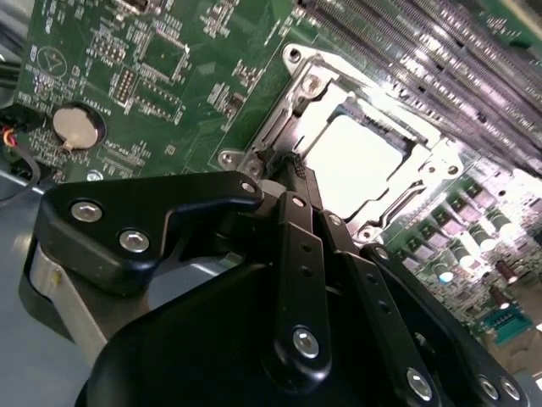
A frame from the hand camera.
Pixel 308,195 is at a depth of 13.9 centimetres.
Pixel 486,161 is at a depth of 16.2 centimetres.
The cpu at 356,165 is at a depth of 15.6 centimetres.
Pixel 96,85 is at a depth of 14.8 centimetres.
